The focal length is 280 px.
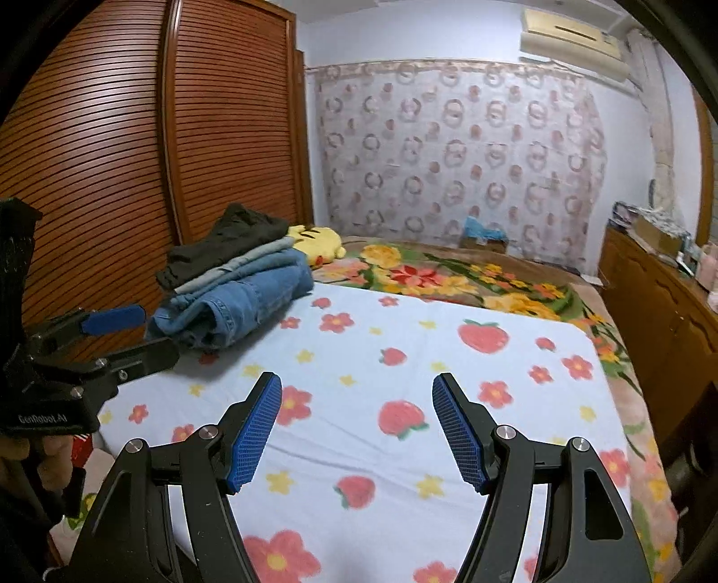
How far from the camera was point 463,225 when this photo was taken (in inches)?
71.56

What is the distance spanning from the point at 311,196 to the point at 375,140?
80.6 cm

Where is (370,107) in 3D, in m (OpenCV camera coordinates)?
(0.088, -1.402, 1.632)

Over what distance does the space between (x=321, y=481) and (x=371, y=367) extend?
15.5cm

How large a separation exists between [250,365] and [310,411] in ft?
0.36

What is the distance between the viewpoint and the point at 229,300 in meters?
0.30

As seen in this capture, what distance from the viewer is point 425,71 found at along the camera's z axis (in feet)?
4.45

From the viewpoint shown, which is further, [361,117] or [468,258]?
[361,117]

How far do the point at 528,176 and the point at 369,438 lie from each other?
74.68 inches

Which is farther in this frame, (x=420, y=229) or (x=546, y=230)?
(x=420, y=229)

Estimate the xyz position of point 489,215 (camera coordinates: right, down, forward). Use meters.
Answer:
(0.891, -0.619, 1.701)

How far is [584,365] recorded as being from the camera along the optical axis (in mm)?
289

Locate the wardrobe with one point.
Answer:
(135,157)

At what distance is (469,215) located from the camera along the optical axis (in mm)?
1763

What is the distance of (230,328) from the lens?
12.04 inches

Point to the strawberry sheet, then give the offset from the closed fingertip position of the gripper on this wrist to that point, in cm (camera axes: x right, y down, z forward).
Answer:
(423, 345), offset (8.5, 1.5, 23.3)

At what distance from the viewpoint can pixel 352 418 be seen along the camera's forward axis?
26.5 centimetres

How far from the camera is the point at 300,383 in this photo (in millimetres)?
309

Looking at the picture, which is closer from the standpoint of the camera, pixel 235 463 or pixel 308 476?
pixel 235 463
